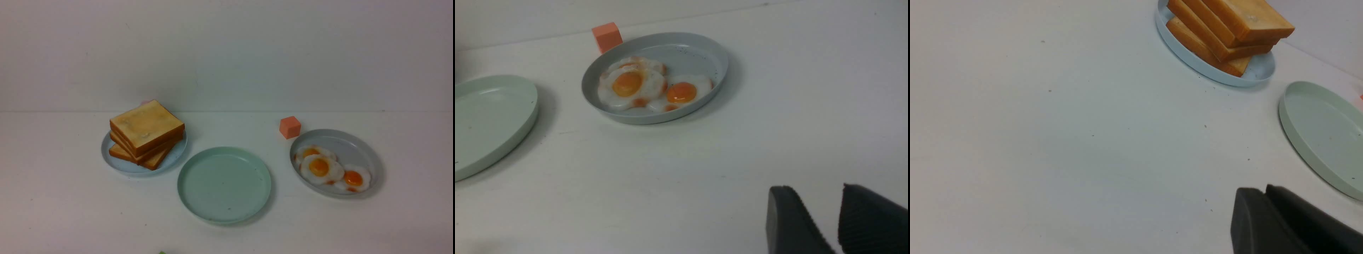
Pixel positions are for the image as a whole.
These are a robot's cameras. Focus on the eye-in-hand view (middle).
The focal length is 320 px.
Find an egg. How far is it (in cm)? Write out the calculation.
Pixel: (628, 86)
Opposite edges: (597, 92), (666, 81)
Apparent size = √((666 - 597)² + (92 - 81)²) = 70 px
Actual size ≈ 9.2 cm
Depth = focal length × actual size / apparent size = 320 × 9.2 / 70 = 42.1 cm
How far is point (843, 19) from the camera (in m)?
0.472
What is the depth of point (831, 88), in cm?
36.4
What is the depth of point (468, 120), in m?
0.417
